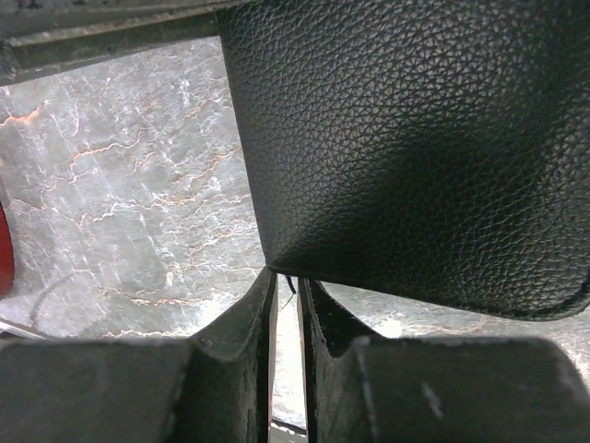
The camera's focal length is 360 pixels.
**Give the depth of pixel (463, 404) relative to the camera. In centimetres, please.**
3.1 centimetres

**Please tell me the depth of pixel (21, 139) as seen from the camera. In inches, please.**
8.6 inches

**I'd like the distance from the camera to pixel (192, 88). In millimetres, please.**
144 millimetres

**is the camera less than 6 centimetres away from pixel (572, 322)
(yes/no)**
No

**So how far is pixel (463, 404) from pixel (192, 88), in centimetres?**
14.4 centimetres

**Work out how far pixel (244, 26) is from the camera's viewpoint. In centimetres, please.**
10.4 centimetres

